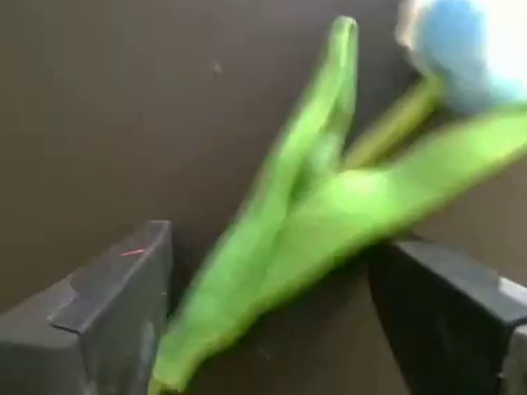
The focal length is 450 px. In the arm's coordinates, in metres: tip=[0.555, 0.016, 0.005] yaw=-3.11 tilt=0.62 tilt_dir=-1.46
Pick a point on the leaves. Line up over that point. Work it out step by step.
Leaves: pixel (237, 287)
Going straight down, the gripper lands at: (275, 238)
Gap right in the picture ≈ -0.008 m
Gap up in the picture ≈ -0.011 m
Picture right, in the arm's axes = (cos(yaw), sin(yaw)) = (cos(-3.11), sin(-3.11)) = (-1.000, -0.032)
Picture up, in the arm's axes = (-sin(yaw), cos(yaw)) = (0.032, -1.000)
Move = gap right × picture right + gap up × picture up = -0.008 × (-1.000, -0.032) + (-0.011) × (0.032, -1.000) = (0.008, 0.011) m
Goal = tip + move = (0.555, 0.016) + (0.008, 0.011) = (0.563, 0.027) m
Distance to move = √(0.008² + 0.011²) = 0.014 m
Already lined up (within 0.02 m)? 0.014 < 0.02, so yes
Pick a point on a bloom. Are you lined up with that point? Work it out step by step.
Bloom: pixel (501, 9)
Going straight down, the gripper lands at: (275, 238)
Gap right in the picture ≈ 0.044 m
Gap up in the picture ≈ 0.042 m
Picture right, in the arm's axes = (cos(yaw), sin(yaw)) = (cos(-3.11), sin(-3.11)) = (-1.000, -0.032)
Picture up, in the arm's axes = (-sin(yaw), cos(yaw)) = (0.032, -1.000)
Move = gap right × picture right + gap up × picture up = 0.044 × (-1.000, -0.032) + 0.042 × (0.032, -1.000) = (-0.043, -0.043) m
Goal = tip + move = (0.555, 0.016) + (-0.043, -0.043) = (0.512, -0.027) m
Distance to move = √((-0.043)² + (-0.043)²) = 0.061 m
Lined up (within 0.02 m)? 0.061 ≥ 0.02, so no
